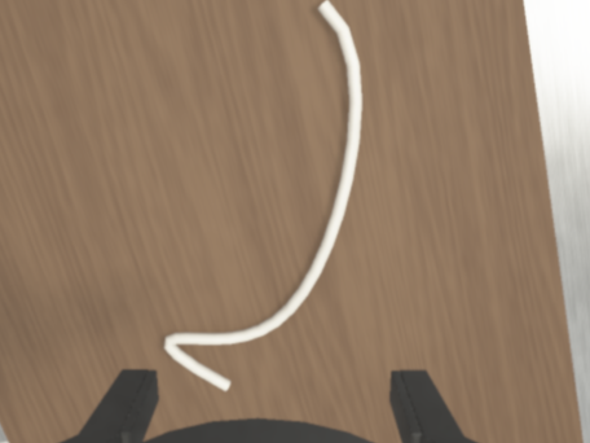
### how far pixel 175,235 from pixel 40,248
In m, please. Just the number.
0.072

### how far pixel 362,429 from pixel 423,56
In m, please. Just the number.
0.208

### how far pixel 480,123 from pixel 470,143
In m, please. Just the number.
0.010

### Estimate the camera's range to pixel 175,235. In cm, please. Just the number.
26.4

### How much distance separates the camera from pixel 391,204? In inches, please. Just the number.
10.2

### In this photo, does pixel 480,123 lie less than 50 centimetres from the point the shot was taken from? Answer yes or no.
yes

